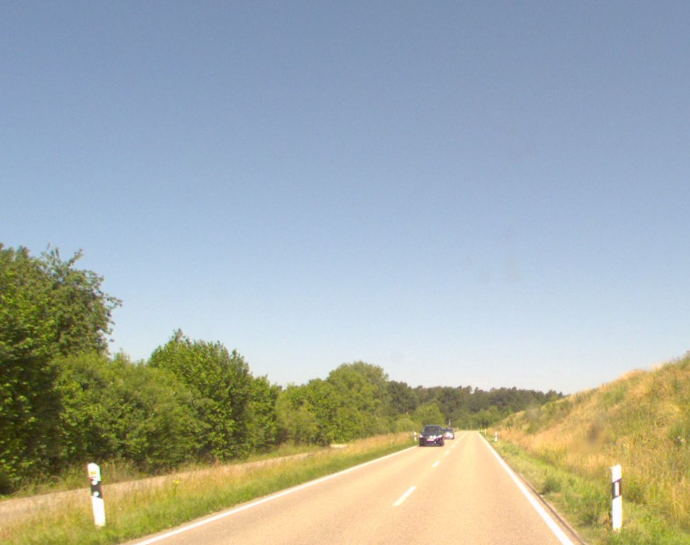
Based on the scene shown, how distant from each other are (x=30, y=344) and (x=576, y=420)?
93.9 ft

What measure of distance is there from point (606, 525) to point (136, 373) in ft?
72.0

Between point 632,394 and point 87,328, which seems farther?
point 87,328

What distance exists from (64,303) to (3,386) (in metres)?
19.3

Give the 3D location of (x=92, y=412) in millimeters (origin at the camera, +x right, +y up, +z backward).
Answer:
(-8003, -4626, -22394)

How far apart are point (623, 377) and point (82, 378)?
104ft

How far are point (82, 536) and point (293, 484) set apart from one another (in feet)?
28.0

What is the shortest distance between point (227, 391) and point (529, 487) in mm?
21304

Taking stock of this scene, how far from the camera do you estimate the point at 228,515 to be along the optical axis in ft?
36.0

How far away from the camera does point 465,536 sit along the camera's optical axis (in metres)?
8.01

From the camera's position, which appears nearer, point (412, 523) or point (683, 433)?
point (412, 523)

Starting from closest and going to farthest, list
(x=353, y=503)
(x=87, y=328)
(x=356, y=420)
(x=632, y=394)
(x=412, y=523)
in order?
(x=412, y=523) < (x=353, y=503) < (x=632, y=394) < (x=87, y=328) < (x=356, y=420)

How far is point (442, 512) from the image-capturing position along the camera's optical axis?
10.4 metres

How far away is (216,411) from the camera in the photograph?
32.3m

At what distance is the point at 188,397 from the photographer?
29931 mm

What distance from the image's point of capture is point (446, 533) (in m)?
8.41

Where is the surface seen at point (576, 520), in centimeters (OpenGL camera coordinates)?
(357, -370, -902)

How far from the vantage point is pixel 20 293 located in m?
20.7

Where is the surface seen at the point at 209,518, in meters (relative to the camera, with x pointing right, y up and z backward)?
(-2.21, -4.00, -10.64)

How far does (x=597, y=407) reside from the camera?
3525 centimetres

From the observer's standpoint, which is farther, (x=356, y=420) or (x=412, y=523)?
(x=356, y=420)

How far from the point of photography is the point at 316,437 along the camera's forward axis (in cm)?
5372

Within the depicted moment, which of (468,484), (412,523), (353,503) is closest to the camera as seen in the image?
(412,523)
